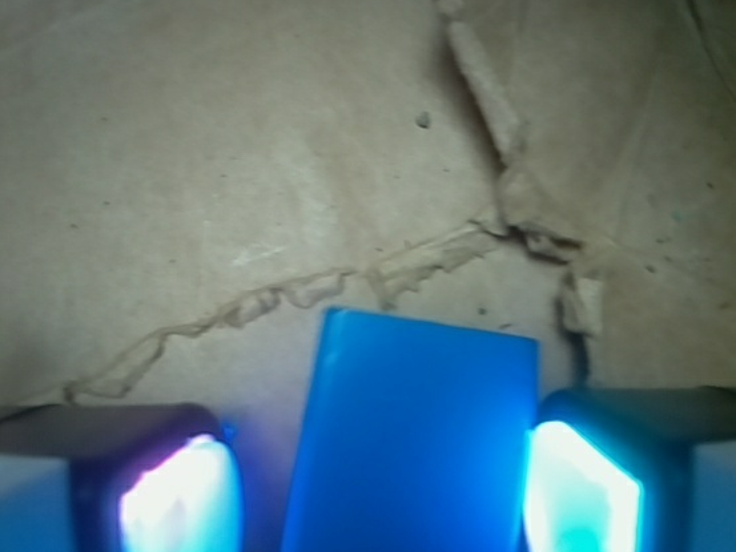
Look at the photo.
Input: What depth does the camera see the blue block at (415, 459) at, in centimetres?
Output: about 6.4 cm
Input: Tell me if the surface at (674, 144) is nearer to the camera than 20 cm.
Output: yes
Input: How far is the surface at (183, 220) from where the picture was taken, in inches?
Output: about 2.8 in
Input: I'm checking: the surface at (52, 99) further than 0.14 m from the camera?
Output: no
